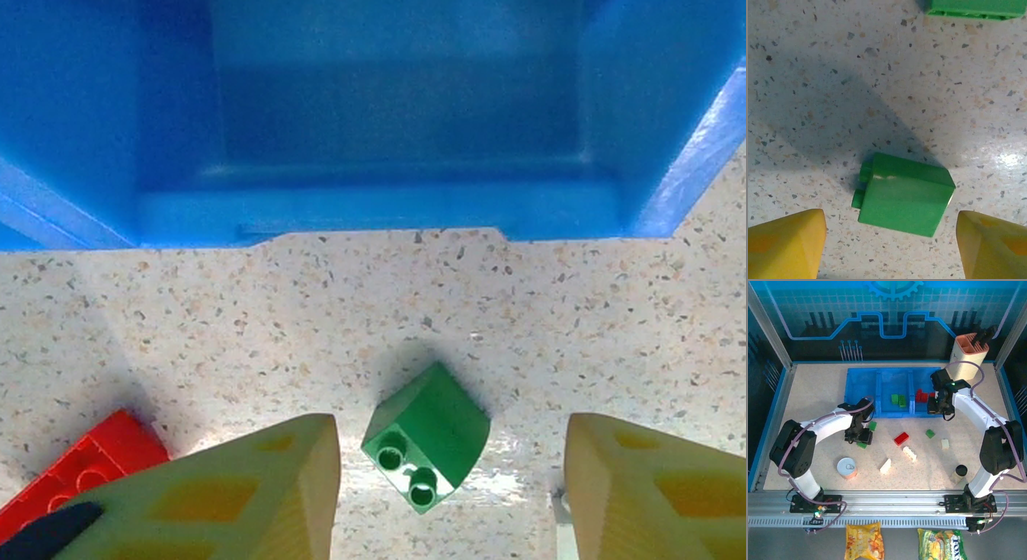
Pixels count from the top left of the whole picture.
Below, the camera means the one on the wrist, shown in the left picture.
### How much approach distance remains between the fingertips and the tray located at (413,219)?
6.7 centimetres.

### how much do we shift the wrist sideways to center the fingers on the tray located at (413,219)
Left: 0.9 centimetres.

